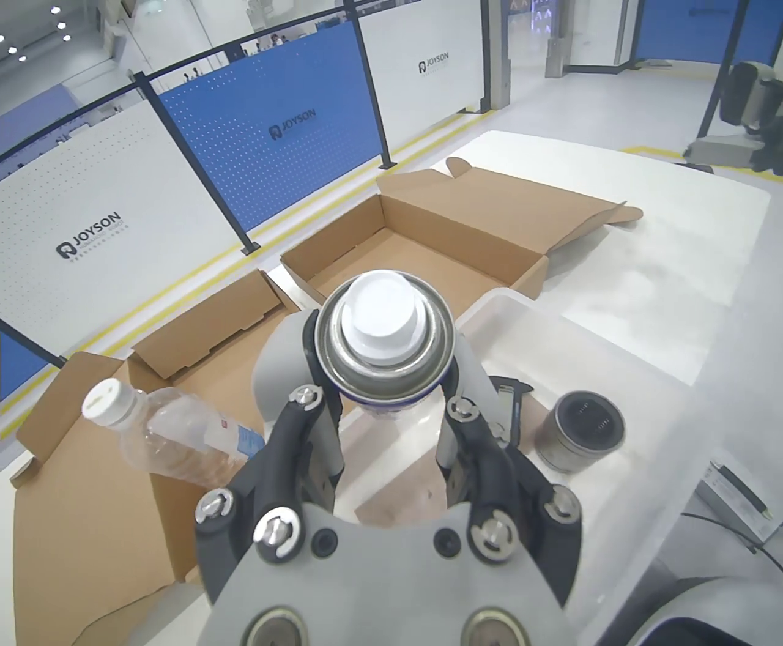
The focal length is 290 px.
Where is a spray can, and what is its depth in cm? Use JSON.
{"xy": [384, 330], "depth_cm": 8.9}
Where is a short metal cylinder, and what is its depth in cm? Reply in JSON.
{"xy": [583, 429], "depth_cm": 21.8}
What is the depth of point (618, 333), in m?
0.333
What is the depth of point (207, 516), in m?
0.069
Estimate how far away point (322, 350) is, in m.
0.105
